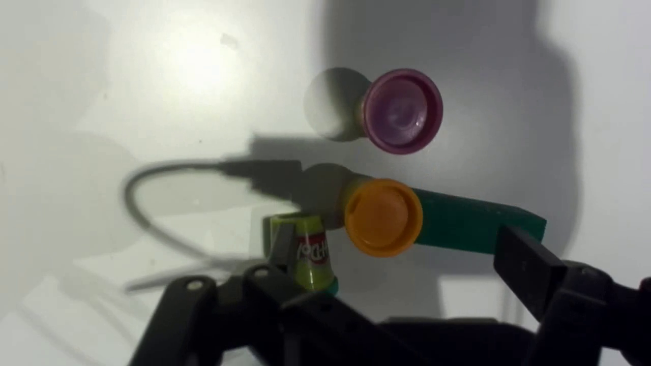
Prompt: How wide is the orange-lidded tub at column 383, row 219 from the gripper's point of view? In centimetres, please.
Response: 5.2 cm

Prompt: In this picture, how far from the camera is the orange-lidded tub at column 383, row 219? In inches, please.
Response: 9.6 in

